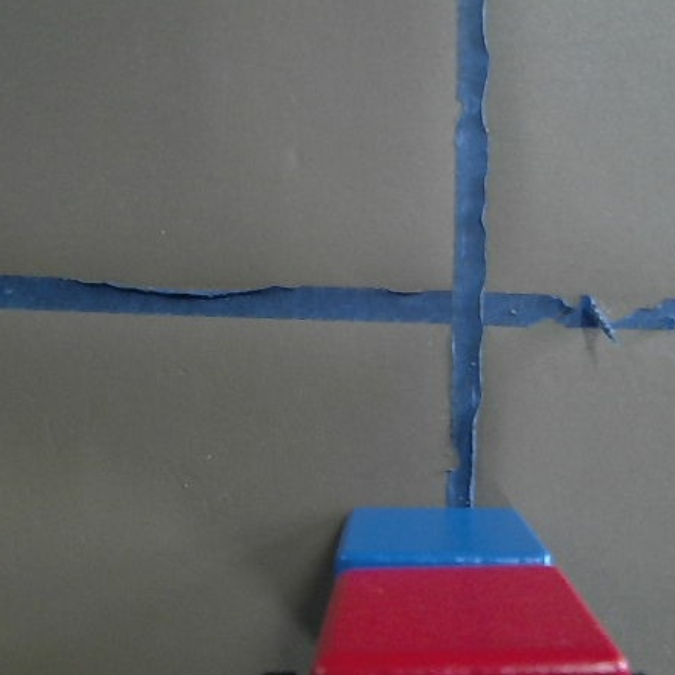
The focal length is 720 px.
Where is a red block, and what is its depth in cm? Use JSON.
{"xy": [445, 623], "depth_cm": 12.9}
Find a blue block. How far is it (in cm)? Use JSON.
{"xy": [383, 537], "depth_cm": 17.7}
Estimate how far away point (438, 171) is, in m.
0.213
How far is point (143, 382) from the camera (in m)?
0.208
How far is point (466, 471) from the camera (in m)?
0.210
